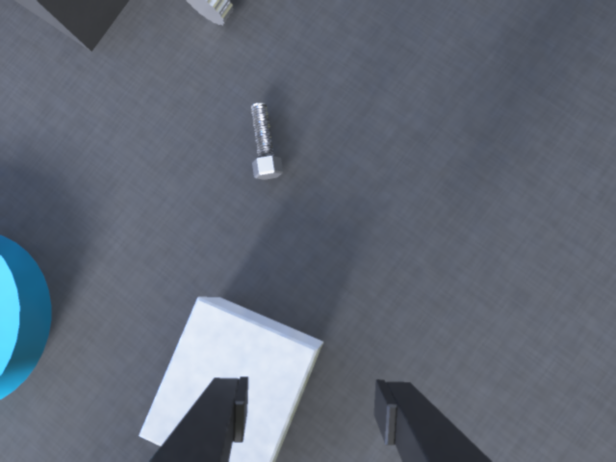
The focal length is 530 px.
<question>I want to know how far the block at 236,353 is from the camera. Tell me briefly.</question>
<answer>About 163 mm from the camera.</answer>
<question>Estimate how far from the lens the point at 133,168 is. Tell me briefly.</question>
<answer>About 204 mm.</answer>
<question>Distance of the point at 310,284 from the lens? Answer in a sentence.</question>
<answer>The point at 310,284 sits about 192 mm away.</answer>
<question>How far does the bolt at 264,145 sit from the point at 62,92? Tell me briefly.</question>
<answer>86 mm or so.</answer>
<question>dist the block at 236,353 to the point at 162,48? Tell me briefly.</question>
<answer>Just about 123 mm.</answer>
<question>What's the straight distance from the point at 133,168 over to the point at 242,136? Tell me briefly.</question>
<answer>About 44 mm apart.</answer>
